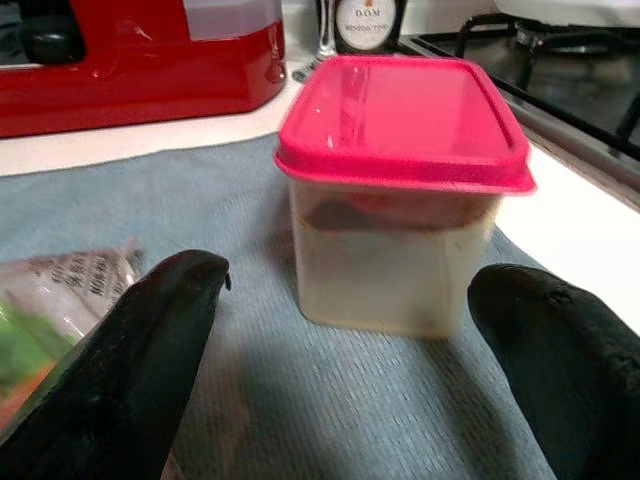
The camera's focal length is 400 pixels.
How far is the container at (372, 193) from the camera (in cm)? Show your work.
Real size ≈ 5.1 cm
Edge pixels: (290, 188), (499, 201)
Size in pixels = sqrt((499 - 290)^2 + (201 - 188)^2) = 209 px
Distance = focal length * real size / size in pixels = 400 * 5.1 / 209 = 9.8 cm
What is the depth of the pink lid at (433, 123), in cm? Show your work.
Real size ≈ 6.2 cm
Edge pixels: (288, 115), (521, 129)
Size in pixels = sqrt((521 - 288)^2 + (129 - 115)^2) = 233 px
Distance = focal length * real size / size in pixels = 400 * 6.2 / 233 = 10.6 cm
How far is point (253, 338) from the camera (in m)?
0.13
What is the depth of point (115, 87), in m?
0.27
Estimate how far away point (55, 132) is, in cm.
28.0
